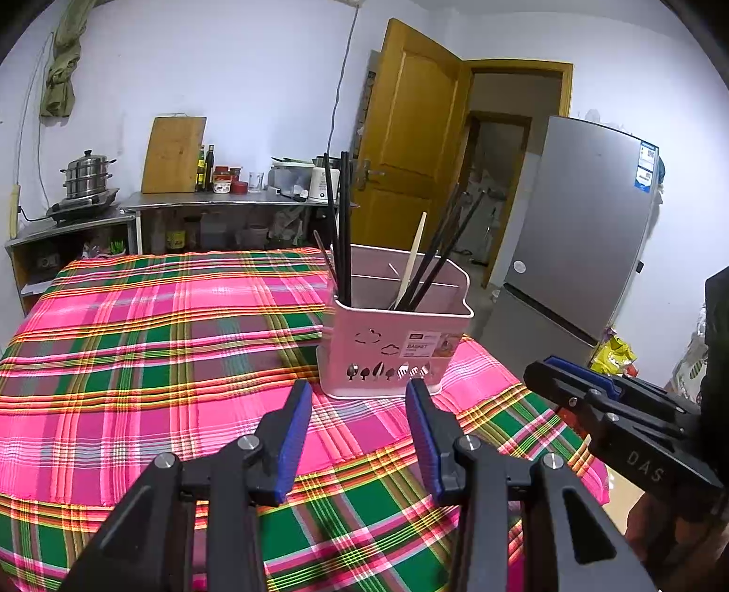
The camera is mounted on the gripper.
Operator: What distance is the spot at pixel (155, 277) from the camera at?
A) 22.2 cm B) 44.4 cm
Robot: B)
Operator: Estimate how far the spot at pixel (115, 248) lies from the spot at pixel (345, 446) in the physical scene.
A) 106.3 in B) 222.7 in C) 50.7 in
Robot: C)
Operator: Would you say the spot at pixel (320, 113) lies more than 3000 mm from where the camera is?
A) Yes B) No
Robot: B)
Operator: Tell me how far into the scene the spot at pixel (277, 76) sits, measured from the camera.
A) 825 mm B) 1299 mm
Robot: B)
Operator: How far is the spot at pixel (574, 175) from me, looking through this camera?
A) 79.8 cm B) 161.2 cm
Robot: A)
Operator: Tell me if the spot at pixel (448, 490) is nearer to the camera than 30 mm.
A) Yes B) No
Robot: B)
